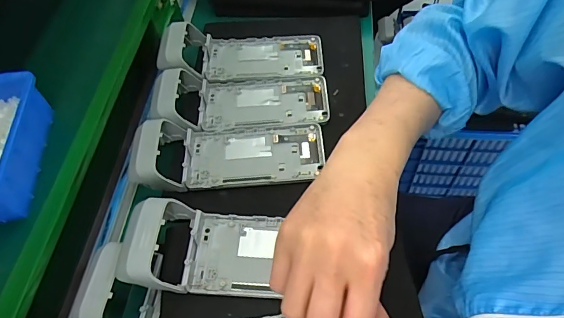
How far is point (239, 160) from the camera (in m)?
0.451
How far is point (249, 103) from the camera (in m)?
0.491
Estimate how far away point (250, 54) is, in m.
0.545
